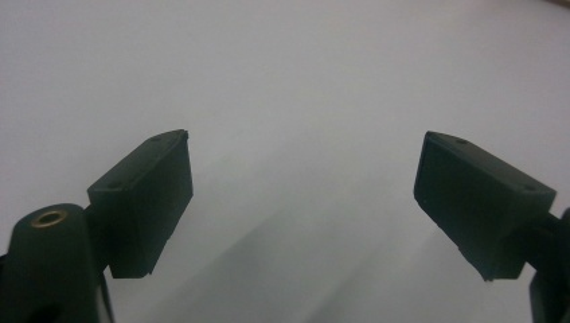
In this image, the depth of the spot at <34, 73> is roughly 0.189 m.
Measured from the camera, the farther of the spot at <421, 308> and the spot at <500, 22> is the spot at <500, 22>.
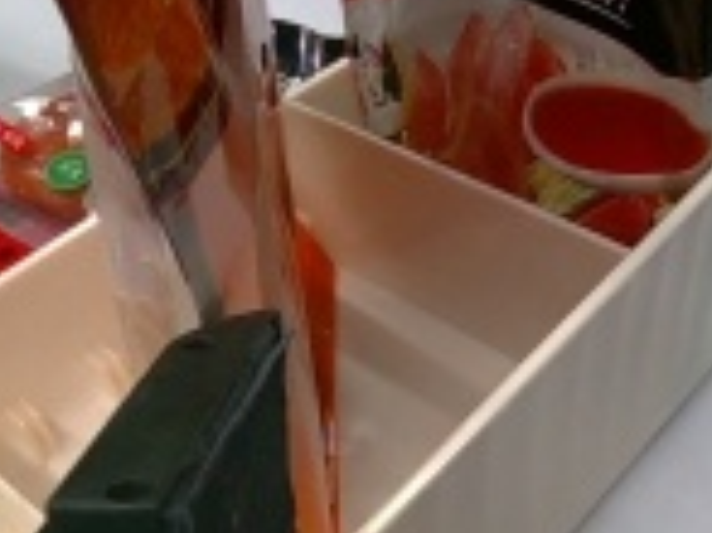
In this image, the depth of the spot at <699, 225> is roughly 0.206 m.
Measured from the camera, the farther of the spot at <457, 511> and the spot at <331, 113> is the spot at <331, 113>.
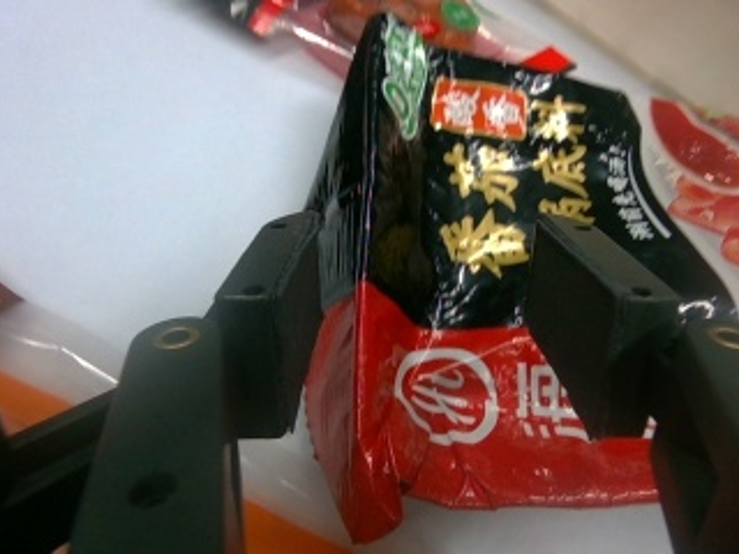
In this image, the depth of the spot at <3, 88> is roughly 0.173 m.
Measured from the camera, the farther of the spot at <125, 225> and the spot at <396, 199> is the spot at <125, 225>.
